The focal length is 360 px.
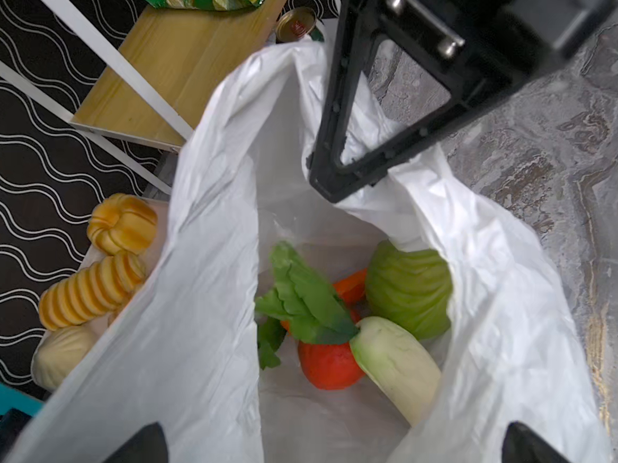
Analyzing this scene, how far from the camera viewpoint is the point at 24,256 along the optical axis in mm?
490

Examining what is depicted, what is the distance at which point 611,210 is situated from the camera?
34.0cm

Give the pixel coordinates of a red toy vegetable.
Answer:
(329, 369)

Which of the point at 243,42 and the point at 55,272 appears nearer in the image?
the point at 243,42

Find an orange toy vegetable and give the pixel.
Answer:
(352,283)

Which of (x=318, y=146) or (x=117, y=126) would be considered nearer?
(x=318, y=146)

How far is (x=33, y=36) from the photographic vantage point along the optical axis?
471mm

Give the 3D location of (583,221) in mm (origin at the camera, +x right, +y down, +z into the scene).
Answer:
(284, -9, 346)

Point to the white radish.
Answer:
(391, 364)

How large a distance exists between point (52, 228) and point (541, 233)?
61.3 centimetres

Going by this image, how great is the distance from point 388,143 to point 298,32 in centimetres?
36.5

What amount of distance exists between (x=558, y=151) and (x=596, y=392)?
238 mm

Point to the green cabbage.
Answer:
(408, 292)

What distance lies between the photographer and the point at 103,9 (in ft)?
1.765

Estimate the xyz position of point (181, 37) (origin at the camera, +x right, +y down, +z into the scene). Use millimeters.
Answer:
(-142, -205, 422)

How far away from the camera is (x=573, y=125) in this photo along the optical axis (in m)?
0.389

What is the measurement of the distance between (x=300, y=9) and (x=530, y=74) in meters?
0.417

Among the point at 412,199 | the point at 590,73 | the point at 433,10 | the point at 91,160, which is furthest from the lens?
the point at 91,160

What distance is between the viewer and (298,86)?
5.49 inches

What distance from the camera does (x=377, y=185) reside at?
14.4 cm

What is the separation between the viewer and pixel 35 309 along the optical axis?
1.663ft
